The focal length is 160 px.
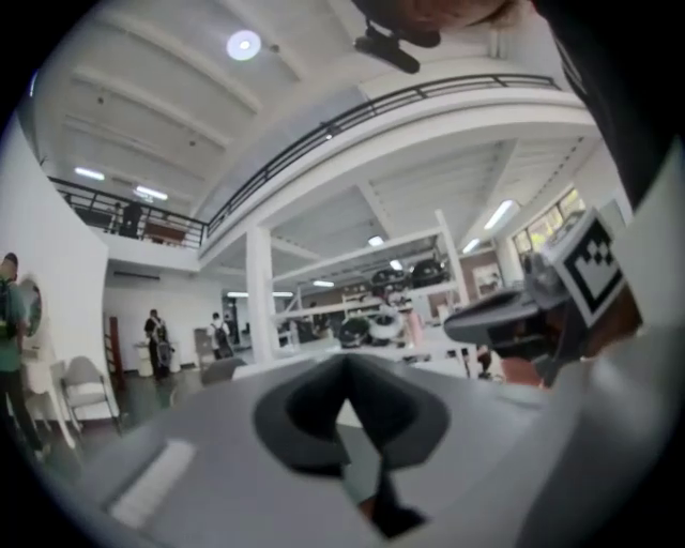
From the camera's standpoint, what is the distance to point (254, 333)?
1718 mm

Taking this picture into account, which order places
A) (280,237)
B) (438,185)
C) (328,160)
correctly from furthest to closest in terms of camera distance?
(280,237) > (438,185) > (328,160)

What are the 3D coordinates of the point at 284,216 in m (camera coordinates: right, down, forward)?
(-0.756, -0.730, 1.913)

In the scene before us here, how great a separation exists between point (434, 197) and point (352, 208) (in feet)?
4.600

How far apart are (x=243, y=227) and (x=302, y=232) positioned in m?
1.080

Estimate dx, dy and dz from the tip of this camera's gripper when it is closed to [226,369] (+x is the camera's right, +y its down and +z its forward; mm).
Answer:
(-948, 716, 899)

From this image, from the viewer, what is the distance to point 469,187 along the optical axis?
210.3cm

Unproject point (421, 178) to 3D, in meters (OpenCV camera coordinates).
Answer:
(1.078, -1.339, 1.924)

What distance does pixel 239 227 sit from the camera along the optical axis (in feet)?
7.132

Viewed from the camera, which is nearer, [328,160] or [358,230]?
[328,160]

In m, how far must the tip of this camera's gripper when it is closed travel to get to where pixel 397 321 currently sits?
1.390

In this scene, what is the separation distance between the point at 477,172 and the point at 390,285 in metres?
2.363

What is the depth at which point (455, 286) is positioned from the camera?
3.233 feet

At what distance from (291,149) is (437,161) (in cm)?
220.4

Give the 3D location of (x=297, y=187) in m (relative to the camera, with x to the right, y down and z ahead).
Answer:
(-0.531, -0.983, 1.665)

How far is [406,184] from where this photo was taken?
2033 mm

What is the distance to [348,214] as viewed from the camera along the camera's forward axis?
8.480ft

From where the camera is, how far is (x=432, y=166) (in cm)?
171.5

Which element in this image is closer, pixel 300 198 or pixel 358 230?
pixel 300 198

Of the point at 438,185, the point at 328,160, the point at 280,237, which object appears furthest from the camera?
the point at 280,237

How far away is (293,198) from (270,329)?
153.8 cm

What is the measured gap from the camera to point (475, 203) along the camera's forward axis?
2.540 m

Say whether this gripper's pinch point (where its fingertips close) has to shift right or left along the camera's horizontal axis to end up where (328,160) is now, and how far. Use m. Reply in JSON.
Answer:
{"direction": "left", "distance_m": 0.176}

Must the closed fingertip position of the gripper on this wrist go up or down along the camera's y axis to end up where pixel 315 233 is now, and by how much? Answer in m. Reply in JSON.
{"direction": "up", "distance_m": 0.836}

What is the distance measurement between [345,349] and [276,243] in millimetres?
2327

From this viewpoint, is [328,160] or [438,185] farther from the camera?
[438,185]

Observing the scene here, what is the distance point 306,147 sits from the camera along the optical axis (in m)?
2.055
